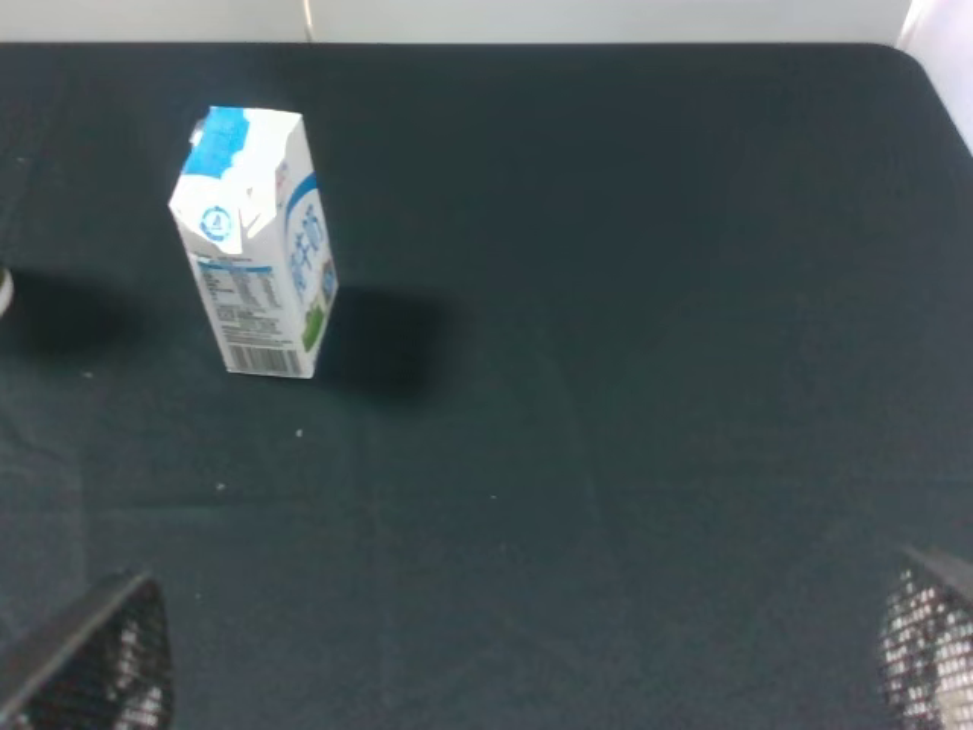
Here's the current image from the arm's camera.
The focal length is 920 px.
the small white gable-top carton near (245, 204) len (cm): 12.5
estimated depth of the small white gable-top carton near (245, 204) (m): 0.376
